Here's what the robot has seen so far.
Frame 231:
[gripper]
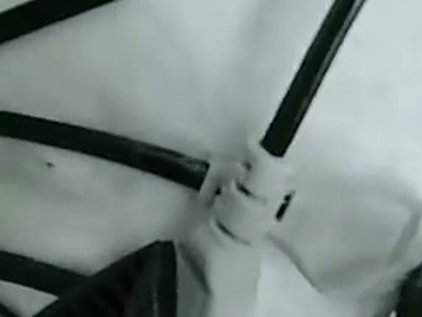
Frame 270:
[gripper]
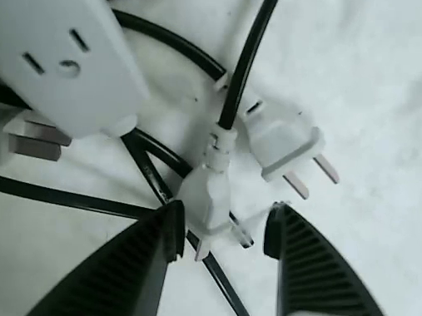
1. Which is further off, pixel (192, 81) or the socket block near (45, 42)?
pixel (192, 81)
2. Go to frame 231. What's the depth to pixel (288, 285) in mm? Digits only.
124
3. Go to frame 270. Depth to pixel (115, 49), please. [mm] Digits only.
88
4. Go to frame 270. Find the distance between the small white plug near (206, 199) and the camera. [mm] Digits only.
121
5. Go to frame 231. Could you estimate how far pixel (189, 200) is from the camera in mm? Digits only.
118
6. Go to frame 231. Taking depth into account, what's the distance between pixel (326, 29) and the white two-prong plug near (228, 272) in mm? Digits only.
42
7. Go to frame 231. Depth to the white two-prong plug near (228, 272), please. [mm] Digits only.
116
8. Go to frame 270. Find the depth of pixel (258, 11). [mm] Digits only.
111
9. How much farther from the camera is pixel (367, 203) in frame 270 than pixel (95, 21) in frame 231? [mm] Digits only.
38
